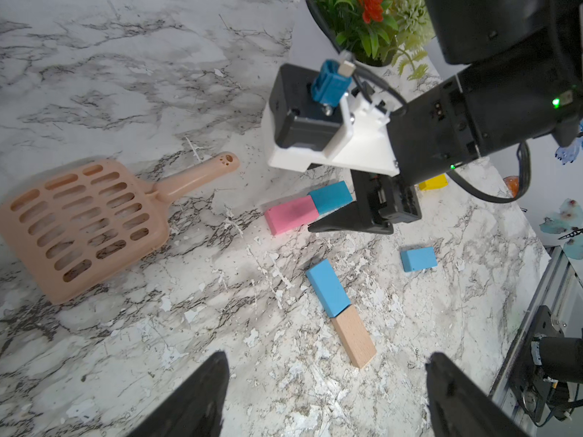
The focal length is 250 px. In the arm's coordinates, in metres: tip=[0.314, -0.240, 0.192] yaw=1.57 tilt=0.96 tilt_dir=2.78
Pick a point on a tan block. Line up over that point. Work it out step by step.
Tan block: pixel (357, 343)
Spot straight below the gripper: (246, 345)
Offset right in the image: about 0.121 m
Offset up in the image: about 0.000 m
Image right, in the arm's axes = (cos(yaw), sin(yaw)) = (cos(1.57), sin(1.57)) = (0.001, 1.000)
Image up, in the arm's axes = (-sin(yaw), cos(yaw)) = (-1.000, 0.001)
Move = offset right * image right + offset up * image up = 0.121 * (0.001, 1.000) + 0.000 * (-1.000, 0.001) = (0.000, 0.121) m
Target = tip + move = (0.314, -0.240) + (0.000, 0.121) = (0.314, -0.119) m
Length of the move = sqrt(0.000^2 + 0.121^2) = 0.121 m
Lined up to begin with (within 0.02 m)? 0.121 >= 0.02, so no
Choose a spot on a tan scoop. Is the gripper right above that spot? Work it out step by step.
Tan scoop: pixel (88, 222)
Spot straight below the gripper: (246, 345)
Offset right in the image: about -0.140 m
Offset up in the image: about 0.090 m
Image right, in the arm's axes = (cos(yaw), sin(yaw)) = (cos(1.57), sin(1.57)) = (0.001, 1.000)
Image up, in the arm's axes = (-sin(yaw), cos(yaw)) = (-1.000, 0.001)
Move = offset right * image right + offset up * image up = -0.140 * (0.001, 1.000) + 0.090 * (-1.000, 0.001) = (-0.090, -0.140) m
Target = tip + move = (0.314, -0.240) + (-0.090, -0.140) = (0.224, -0.380) m
Length of the move = sqrt((-0.090)^2 + (-0.140)^2) = 0.166 m
Lined up (within 0.02 m)? 0.166 >= 0.02, so no
